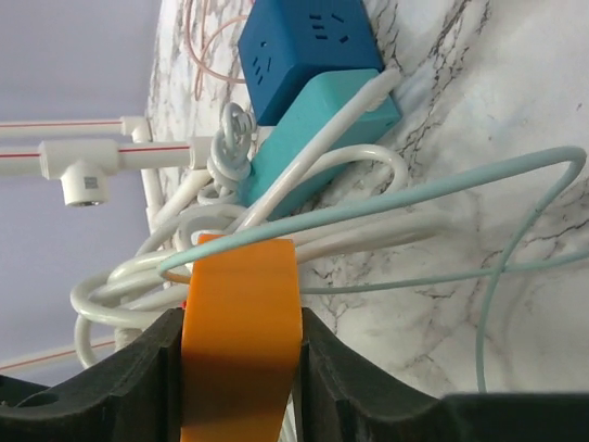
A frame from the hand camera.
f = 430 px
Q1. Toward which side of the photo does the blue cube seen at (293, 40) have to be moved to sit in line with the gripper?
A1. left

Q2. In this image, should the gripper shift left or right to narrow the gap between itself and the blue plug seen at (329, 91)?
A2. right

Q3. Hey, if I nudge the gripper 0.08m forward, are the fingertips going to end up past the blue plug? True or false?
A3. false

